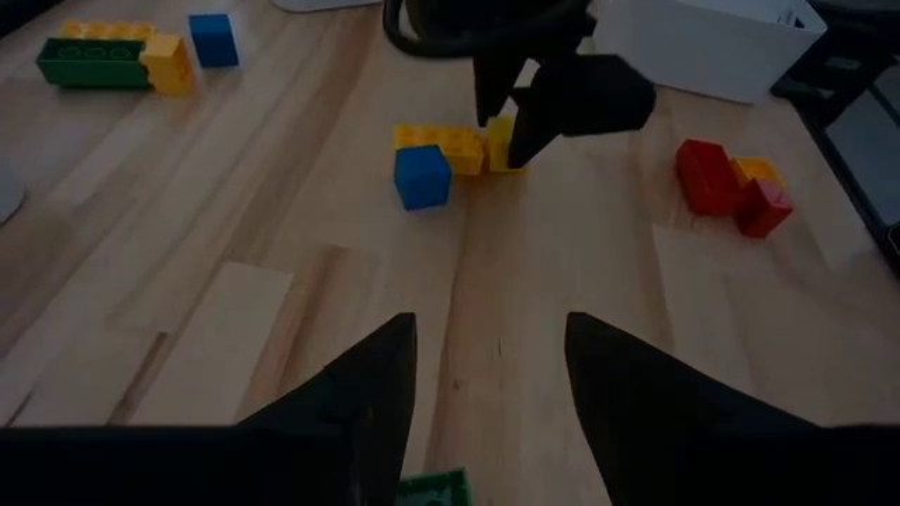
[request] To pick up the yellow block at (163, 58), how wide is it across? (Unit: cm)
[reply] Somewhere near 3.0 centimetres.
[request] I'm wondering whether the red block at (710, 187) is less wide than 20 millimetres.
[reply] No
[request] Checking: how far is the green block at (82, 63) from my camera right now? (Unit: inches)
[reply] It's about 12.6 inches away.
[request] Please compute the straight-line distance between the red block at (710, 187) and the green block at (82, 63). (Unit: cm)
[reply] Just about 46.5 centimetres.
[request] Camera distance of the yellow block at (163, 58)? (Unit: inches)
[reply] Roughly 12.8 inches.
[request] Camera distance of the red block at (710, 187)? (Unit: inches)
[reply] I'd say 13.3 inches.
